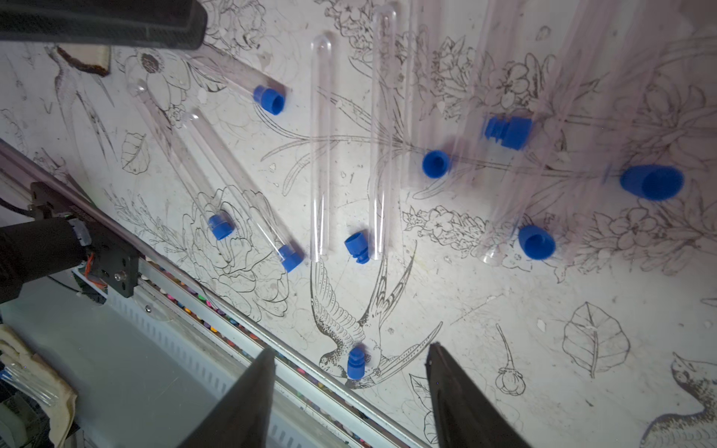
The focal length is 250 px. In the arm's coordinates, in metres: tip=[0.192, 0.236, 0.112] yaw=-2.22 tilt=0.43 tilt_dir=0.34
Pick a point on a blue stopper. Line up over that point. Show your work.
Blue stopper: at (536, 241)
Going straight down, the gripper lands at: (403, 259)
Error right in the picture ≈ 0.076 m
Error up in the picture ≈ 0.027 m
Picture right, in the arm's axes = (cos(yaw), sin(yaw)) = (cos(-2.22), sin(-2.22)) = (-0.605, -0.797)
Picture up, in the arm's axes = (-sin(yaw), cos(yaw)) = (0.797, -0.605)
Move = error right · picture right + error up · picture up = 0.076 · (-0.605, -0.797) + 0.027 · (0.797, -0.605) = (-0.024, -0.077) m
Goal = tip + move = (0.192, 0.236) + (-0.024, -0.077) = (0.168, 0.159) m
Distance to move = √((-0.024)² + (-0.077)²) = 0.081 m
Lined up before the move (within 0.02 m)? 0.081 ≥ 0.02, so no
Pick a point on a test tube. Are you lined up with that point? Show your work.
Test tube: at (322, 61)
Going straight down, the gripper lands at: (403, 259)
Error right in the picture ≈ -0.063 m
Error up in the picture ≈ 0.131 m
Picture right, in the arm's axes = (cos(yaw), sin(yaw)) = (cos(-2.22), sin(-2.22)) = (-0.605, -0.797)
Picture up, in the arm's axes = (-sin(yaw), cos(yaw)) = (0.797, -0.605)
Move = error right · picture right + error up · picture up = -0.063 · (-0.605, -0.797) + 0.131 · (0.797, -0.605) = (0.143, -0.029) m
Goal = tip + move = (0.192, 0.236) + (0.143, -0.029) = (0.335, 0.207) m
Distance to move = √(0.143² + (-0.029)²) = 0.146 m
Lined up (within 0.02 m)? 0.146 ≥ 0.02, so no
